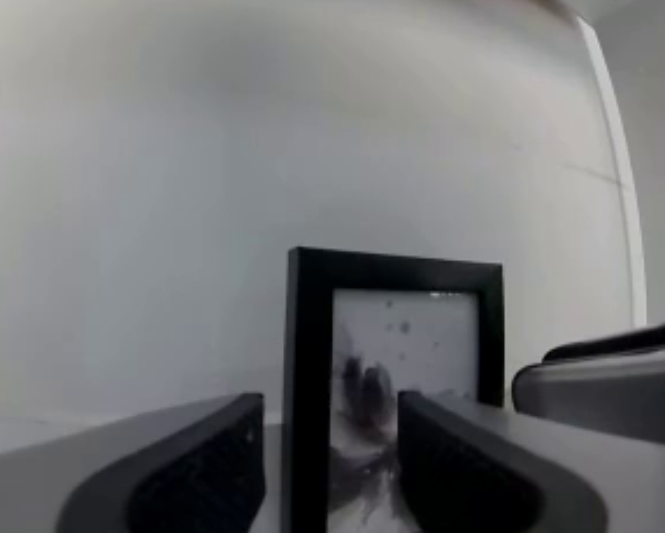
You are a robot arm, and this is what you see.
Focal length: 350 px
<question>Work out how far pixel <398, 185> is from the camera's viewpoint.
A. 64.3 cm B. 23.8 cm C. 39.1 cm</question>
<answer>B</answer>
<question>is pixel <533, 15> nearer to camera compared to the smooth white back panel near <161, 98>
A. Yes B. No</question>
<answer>B</answer>
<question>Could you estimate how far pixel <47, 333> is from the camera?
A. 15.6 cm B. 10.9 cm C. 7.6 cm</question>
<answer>A</answer>
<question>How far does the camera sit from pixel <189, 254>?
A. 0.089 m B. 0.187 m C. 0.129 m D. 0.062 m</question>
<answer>B</answer>
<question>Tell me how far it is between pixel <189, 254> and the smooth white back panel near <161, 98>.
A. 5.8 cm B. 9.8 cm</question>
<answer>B</answer>
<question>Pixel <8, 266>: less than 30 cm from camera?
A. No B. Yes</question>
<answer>B</answer>
